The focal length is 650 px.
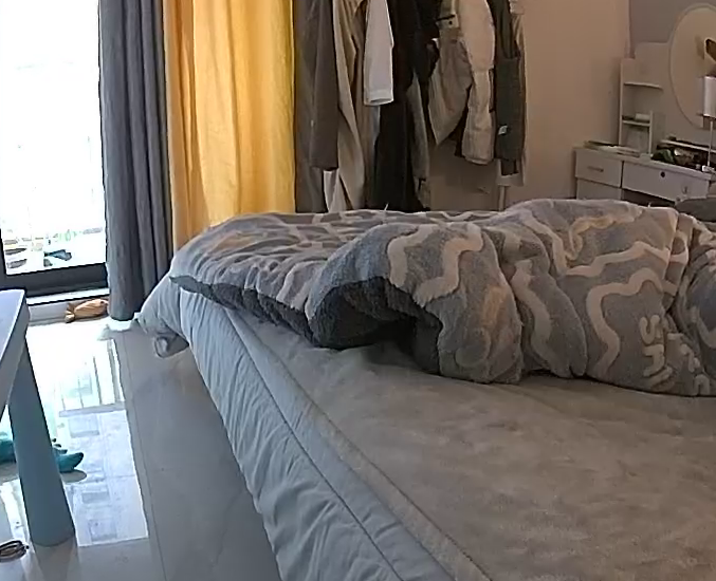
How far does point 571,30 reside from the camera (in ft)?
8.790

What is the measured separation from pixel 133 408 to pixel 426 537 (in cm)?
127.3

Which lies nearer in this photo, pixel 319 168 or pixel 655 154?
pixel 319 168

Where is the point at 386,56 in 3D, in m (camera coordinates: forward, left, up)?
(2.032, -0.117, 0.767)

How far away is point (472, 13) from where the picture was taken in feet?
7.261

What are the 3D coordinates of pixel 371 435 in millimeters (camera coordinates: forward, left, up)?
(555, -13, -125)

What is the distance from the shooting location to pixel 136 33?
6.376 ft

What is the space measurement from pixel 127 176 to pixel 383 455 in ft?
5.829

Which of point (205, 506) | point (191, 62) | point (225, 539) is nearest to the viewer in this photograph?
point (225, 539)

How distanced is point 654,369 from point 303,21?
5.849ft

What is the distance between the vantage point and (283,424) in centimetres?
72.8

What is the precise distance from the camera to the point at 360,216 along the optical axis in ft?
4.716

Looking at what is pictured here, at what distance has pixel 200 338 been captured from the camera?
1249mm

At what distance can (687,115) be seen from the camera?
99.12 inches

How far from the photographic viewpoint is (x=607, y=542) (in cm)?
38.9

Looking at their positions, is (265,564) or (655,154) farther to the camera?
(655,154)

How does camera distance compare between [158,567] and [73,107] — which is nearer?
[158,567]

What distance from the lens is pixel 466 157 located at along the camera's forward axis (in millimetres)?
2472

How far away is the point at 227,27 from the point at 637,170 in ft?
5.445

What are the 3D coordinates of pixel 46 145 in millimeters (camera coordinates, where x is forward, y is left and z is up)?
(2267, 1153, 612)

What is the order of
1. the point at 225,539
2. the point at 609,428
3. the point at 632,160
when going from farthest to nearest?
the point at 632,160
the point at 225,539
the point at 609,428

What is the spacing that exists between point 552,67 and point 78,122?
197.0 centimetres

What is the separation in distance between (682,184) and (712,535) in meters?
2.223
